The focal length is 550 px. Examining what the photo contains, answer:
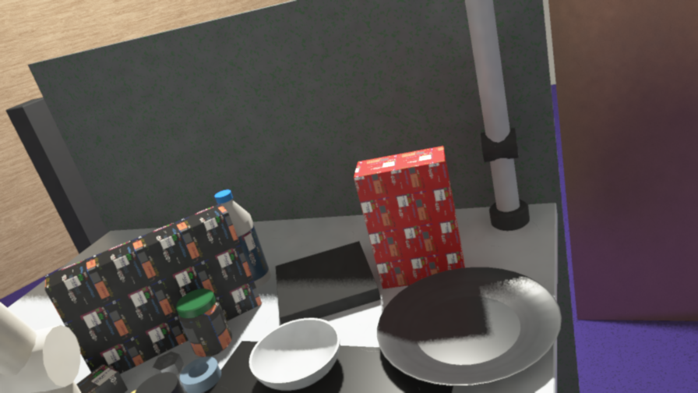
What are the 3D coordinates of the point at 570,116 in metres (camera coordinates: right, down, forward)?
(0.710, -0.256, 1.755)

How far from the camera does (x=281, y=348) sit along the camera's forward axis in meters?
0.835

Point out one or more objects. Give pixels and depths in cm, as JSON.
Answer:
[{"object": "box", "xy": [410, 215], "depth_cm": 87.3}, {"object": "nut", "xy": [168, 363], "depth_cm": 88.8}, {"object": "bowl", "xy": [295, 354], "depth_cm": 83.1}, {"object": "plate", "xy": [469, 326], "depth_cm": 79.4}]

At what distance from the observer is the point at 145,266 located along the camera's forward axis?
2.870 ft

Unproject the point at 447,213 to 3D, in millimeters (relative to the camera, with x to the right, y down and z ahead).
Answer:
(155, 26, 864)

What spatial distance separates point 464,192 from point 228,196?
470 mm

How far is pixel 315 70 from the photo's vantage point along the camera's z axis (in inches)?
43.17

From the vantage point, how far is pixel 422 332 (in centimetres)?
80.7

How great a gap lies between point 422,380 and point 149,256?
46.9 cm

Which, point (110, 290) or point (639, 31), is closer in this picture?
point (110, 290)

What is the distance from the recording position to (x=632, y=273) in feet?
6.344

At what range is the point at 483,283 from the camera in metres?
0.865

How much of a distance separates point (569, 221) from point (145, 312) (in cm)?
151.3

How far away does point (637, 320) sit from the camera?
201.2 cm

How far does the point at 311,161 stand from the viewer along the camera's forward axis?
1198 mm

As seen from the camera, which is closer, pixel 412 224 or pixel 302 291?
pixel 412 224

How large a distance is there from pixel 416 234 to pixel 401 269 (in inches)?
2.84

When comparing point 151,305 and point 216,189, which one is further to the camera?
point 216,189
